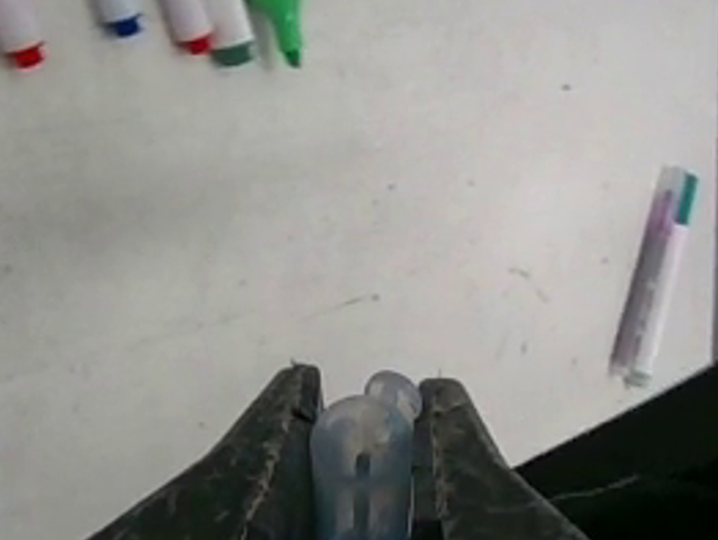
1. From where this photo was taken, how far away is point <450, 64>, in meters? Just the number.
0.419
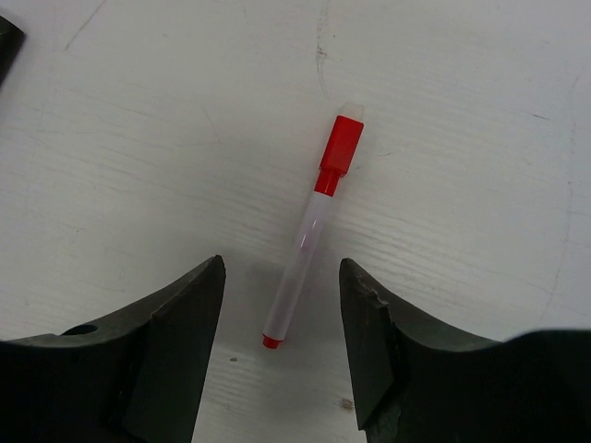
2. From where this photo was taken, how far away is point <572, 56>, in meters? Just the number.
0.164
